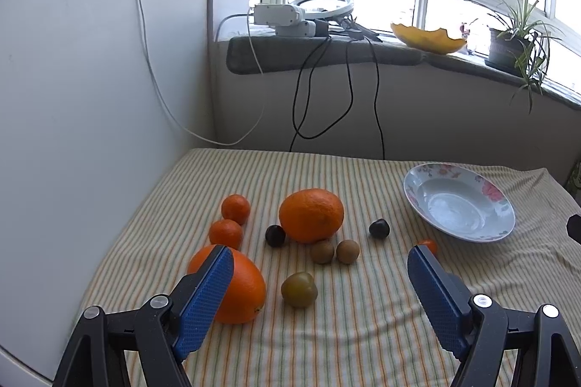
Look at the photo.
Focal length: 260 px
> To close the gap between the potted plant and the green fruit located at [298, 289] by moving only the green fruit located at [298, 289], which way should the arm slide it in the image, right or left?
right
> Suppose scene points in front of the lens get negative z values. Which object's z is the minimum of the two, the big orange located at [310, 216] or the potted plant?
the potted plant
> Suppose the green fruit located at [298, 289] and the potted plant were shifted, keeping their distances from the camera, so it looked straight through both. Which would be at the back, the potted plant or the green fruit located at [298, 289]?
the potted plant
> Would a robot that believes the big orange located at [310, 216] is further left than the potted plant in this view be mistaken?
no
> In top-left-origin pixel coordinates, would checking whether the y of the potted plant is below the y of the green fruit located at [298, 289] numerically return true?
yes
